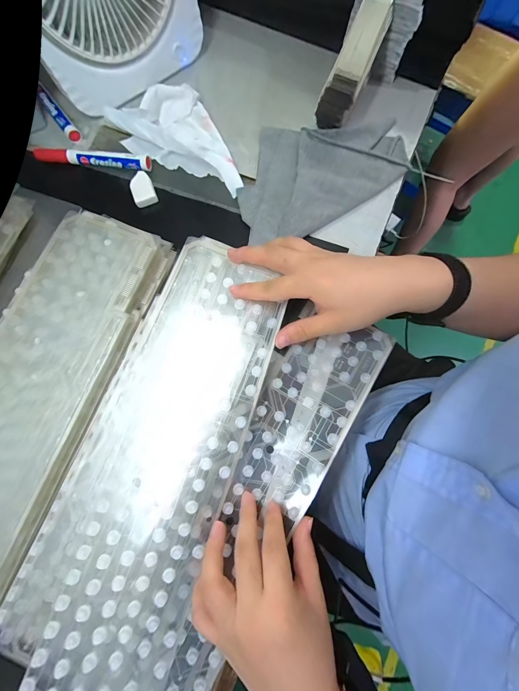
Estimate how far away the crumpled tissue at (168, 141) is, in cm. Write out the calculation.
Edges: (171, 85), (233, 198)
True size across the line of sight ≈ 15.8 cm
Apparent size = √((233 - 171)² + (198 - 85)²) = 129 px
Focal length ≈ 280 px
Distance = focal length × true size / apparent size = 280 × 15.8 / 129 = 34.3 cm
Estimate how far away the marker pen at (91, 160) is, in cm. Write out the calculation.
Edges: (32, 154), (152, 163)
True size across the line of sight ≈ 14.9 cm
Apparent size = √((152 - 32)² + (163 - 154)²) = 120 px
Distance = focal length × true size / apparent size = 280 × 14.9 / 120 = 34.8 cm
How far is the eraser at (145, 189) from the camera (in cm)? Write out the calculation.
Edges: (136, 172), (149, 206)
True size across the line of sight ≈ 4.5 cm
Apparent size = √((149 - 136)² + (206 - 172)²) = 36 px
Distance = focal length × true size / apparent size = 280 × 4.5 / 36 = 35.0 cm
